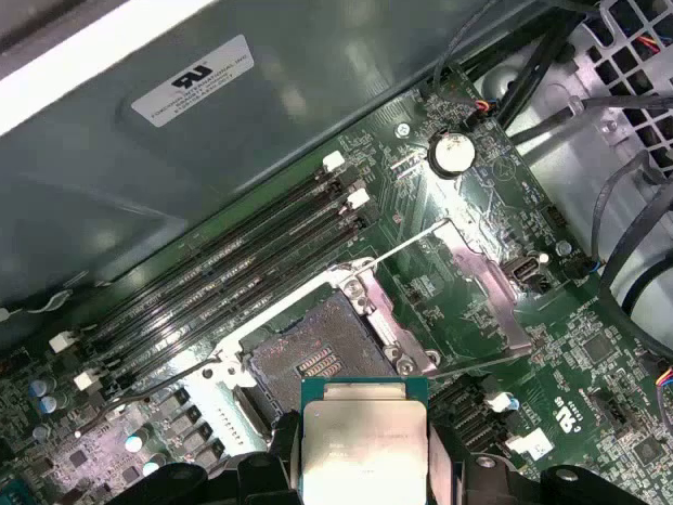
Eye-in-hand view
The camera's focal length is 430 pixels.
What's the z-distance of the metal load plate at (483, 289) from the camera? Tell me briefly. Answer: Around 0.221m.
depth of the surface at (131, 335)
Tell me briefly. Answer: I'd say 0.216m.
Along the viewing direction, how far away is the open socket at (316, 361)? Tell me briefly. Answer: Approximately 0.216m.
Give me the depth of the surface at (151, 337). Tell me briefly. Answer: Depth: 0.217m.
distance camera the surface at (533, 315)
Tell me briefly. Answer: Somewhere near 0.220m.
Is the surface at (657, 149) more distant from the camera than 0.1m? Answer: yes
